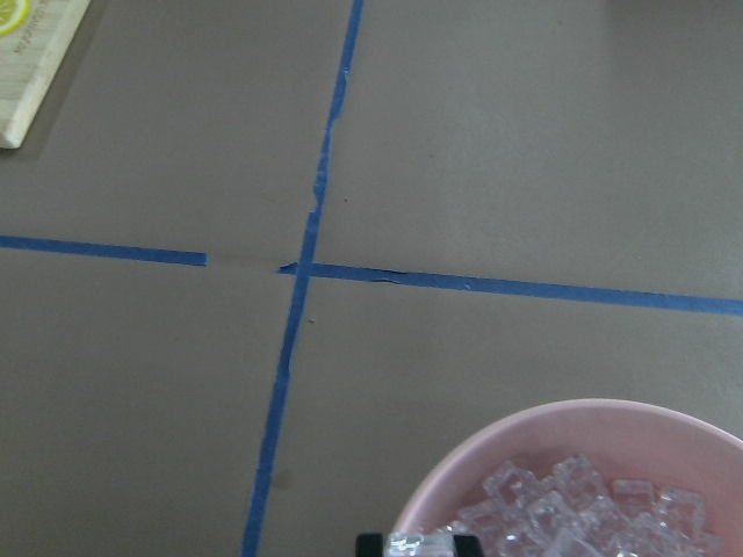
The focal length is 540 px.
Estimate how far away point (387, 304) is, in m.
0.363
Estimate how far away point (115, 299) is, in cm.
38.1
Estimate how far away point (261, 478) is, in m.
0.325
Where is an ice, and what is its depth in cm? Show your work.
Pixel: (633, 496)
Endpoints: (613, 498), (654, 498)
Apparent size = 654 − 613 = 41 px
Real size ≈ 2.0 cm
Distance = focal length × real size / apparent size = 540 × 2.0 / 41 = 26.3 cm
